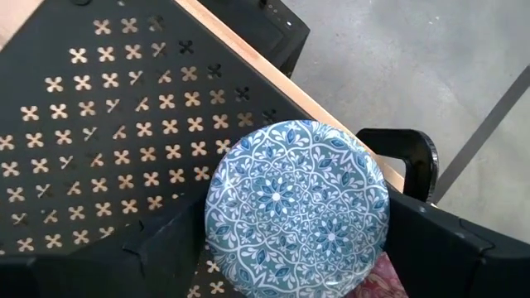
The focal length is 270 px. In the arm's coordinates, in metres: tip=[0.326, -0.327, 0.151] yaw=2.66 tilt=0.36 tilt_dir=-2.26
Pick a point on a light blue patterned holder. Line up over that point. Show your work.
Light blue patterned holder: pixel (296, 202)
Where the gripper would land: (295, 195)
Offset right in the picture ≈ -0.004 m
Offset up in the picture ≈ 0.003 m
Picture right, in the arm's axes = (cos(yaw), sin(yaw)) = (cos(2.66), sin(2.66)) = (-0.886, 0.463)
Picture up, in the arm's axes = (-sin(yaw), cos(yaw)) = (-0.463, -0.886)
Move = offset right × picture right + offset up × picture up = -0.004 × (-0.886, 0.463) + 0.003 × (-0.463, -0.886) = (0.002, -0.005) m
New position = tip + move = (0.326, -0.327) + (0.002, -0.005) = (0.328, -0.332) m
Length of the move = √(0.002² + (-0.005)²) = 0.005 m
Lined up already (within 0.02 m)? 0.005 < 0.02, so yes
